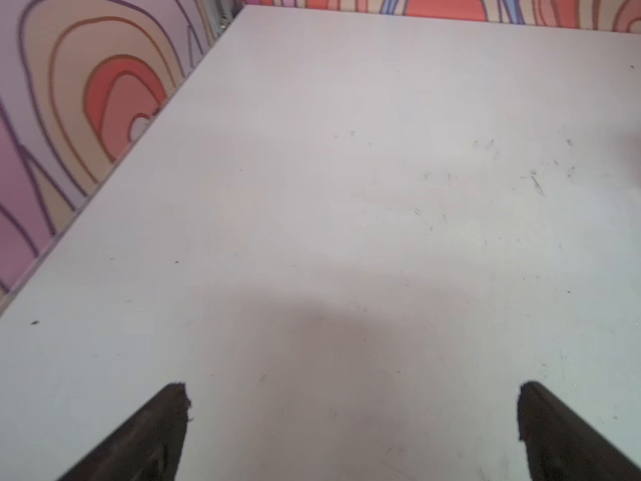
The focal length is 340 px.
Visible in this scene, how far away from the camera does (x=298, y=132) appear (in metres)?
0.271

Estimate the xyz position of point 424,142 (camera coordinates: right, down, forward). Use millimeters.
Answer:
(80, -70, 249)

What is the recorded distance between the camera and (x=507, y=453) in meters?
0.151

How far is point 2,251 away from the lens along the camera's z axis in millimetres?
276

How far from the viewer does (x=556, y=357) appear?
16.6cm

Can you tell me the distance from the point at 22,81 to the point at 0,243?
0.111 m

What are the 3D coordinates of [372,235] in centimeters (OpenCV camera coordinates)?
(3.4, -0.3, 21.4)

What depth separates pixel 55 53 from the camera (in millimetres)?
277

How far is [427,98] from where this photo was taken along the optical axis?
27.5 cm

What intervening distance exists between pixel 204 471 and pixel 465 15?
0.446 metres

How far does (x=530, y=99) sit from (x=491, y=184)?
10.2 centimetres

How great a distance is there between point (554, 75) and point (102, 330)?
1.248ft

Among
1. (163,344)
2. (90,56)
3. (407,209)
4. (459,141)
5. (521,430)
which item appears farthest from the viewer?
(90,56)

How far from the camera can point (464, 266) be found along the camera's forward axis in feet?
0.644

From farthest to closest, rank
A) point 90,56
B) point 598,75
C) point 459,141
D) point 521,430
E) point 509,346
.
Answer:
point 90,56
point 598,75
point 459,141
point 509,346
point 521,430

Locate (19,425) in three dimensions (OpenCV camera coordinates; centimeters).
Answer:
(-14.4, 8.3, 18.8)

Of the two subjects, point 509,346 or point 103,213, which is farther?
point 103,213

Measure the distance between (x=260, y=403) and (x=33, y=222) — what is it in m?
0.242

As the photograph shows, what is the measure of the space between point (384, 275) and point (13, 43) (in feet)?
0.976

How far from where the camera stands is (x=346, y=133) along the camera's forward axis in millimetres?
264

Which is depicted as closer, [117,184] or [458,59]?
[117,184]

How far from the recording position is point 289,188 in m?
0.242

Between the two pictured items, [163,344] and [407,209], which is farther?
[407,209]
